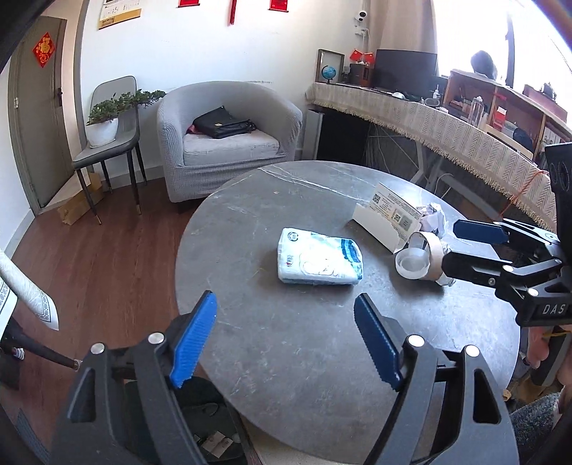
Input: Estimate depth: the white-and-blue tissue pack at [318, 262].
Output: 187 millimeters
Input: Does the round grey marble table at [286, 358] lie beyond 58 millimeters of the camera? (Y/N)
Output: Y
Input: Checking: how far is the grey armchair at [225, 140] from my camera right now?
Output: 1009 millimeters
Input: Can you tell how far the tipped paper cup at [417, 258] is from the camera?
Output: 207 millimeters
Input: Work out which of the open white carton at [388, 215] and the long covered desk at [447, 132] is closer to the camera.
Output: The open white carton
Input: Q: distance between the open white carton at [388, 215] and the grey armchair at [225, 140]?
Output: 985 millimeters
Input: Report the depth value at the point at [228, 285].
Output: 182 millimeters
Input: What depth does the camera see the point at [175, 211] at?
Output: 1124 millimeters
